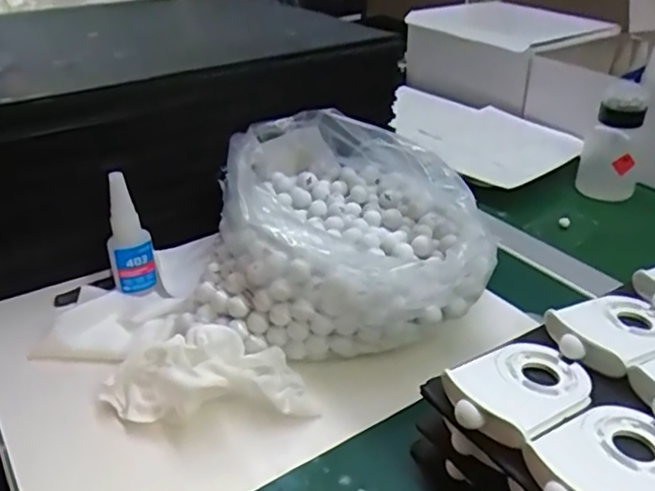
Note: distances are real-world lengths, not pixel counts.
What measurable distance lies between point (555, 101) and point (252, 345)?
60.9 centimetres

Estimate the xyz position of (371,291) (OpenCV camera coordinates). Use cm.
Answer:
(2.9, 3.1, 41.1)

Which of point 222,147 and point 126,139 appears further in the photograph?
point 222,147

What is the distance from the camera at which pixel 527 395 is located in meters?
0.34

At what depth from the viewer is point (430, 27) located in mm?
1038

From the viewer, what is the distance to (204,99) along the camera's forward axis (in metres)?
0.55

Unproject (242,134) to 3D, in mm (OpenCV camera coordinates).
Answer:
(-77, -102, 570)

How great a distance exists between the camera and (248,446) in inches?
15.26

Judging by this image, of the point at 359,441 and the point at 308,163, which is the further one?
the point at 308,163

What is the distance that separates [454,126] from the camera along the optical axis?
0.81 meters

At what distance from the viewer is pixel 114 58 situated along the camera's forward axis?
606mm

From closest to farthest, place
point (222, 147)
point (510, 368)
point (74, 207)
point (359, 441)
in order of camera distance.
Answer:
point (510, 368)
point (359, 441)
point (74, 207)
point (222, 147)

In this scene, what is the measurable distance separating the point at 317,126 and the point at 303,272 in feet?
0.68

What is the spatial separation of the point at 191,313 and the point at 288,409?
113 mm

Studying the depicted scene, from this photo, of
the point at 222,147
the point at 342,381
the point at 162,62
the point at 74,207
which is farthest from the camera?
the point at 162,62

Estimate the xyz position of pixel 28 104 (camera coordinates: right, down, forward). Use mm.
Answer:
(-226, -107, 473)

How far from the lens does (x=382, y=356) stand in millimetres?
465

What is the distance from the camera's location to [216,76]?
545 mm

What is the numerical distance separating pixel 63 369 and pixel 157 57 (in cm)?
34.2

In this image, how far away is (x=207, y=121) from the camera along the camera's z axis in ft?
1.83

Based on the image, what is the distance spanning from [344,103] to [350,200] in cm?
14.3

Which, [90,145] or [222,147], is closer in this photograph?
[90,145]

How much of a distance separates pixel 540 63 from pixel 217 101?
48.7 centimetres
